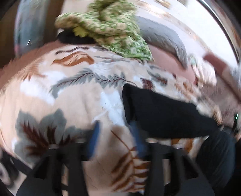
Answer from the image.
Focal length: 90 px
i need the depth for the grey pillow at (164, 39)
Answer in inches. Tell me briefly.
From the lens, the grey pillow at (164, 39) is about 20.2 inches away.
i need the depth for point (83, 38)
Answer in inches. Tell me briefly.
From the lens, point (83, 38) is about 17.0 inches away.
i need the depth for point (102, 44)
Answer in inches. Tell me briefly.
From the lens, point (102, 44) is about 18.7 inches away.
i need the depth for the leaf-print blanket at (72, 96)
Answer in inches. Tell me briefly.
From the lens, the leaf-print blanket at (72, 96) is about 6.1 inches away.
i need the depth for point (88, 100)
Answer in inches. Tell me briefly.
From the lens, point (88, 100) is about 6.3 inches away.
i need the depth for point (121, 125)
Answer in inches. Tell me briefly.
From the lens, point (121, 125) is about 5.7 inches away.
